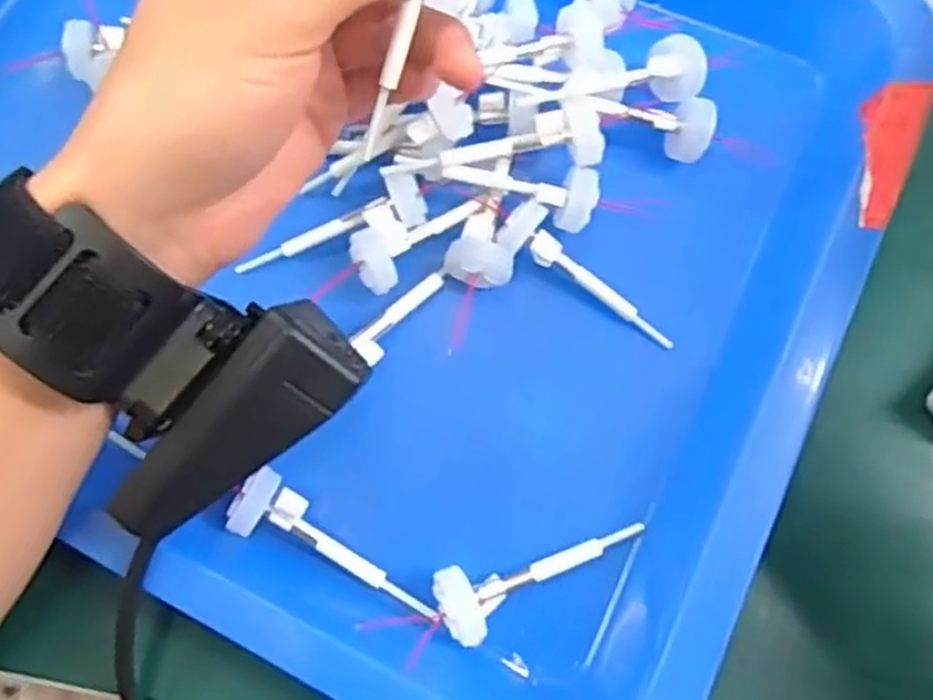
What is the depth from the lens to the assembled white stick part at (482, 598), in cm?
24.2
